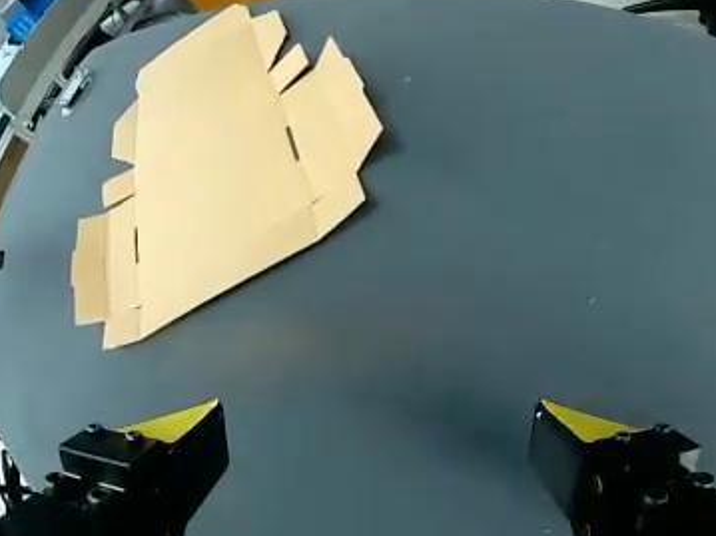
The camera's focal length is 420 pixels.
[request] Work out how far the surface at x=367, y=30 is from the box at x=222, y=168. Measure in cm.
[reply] Between the surface at x=367, y=30 and the box at x=222, y=168, the distance is 19.6 cm.
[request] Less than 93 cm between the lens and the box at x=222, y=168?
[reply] Yep
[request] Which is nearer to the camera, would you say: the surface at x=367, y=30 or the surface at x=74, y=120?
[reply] Of the surface at x=74, y=120 and the surface at x=367, y=30, the one nearer the lens is the surface at x=367, y=30.
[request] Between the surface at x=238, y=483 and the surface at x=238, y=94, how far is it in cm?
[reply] The surface at x=238, y=94 and the surface at x=238, y=483 are 36.7 cm apart.
